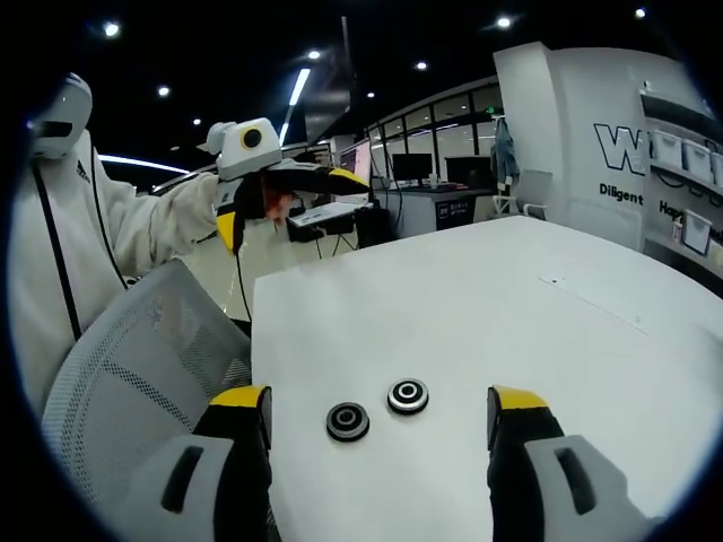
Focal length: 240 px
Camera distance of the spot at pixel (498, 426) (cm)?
7.3 centimetres.
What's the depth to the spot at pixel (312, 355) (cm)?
32.6 centimetres.
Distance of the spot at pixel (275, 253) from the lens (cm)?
337.3 centimetres.
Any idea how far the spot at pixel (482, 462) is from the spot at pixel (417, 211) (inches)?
94.8 inches.
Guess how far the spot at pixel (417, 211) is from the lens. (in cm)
237.6 centimetres.
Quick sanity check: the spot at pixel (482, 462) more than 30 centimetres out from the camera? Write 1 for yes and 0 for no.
0
